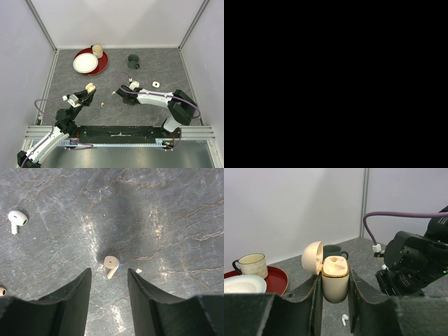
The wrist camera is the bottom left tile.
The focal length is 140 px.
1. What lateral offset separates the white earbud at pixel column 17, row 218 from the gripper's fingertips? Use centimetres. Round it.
10 centimetres to the left
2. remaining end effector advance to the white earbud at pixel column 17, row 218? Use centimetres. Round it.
5 centimetres
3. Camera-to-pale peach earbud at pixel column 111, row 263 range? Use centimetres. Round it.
16 centimetres
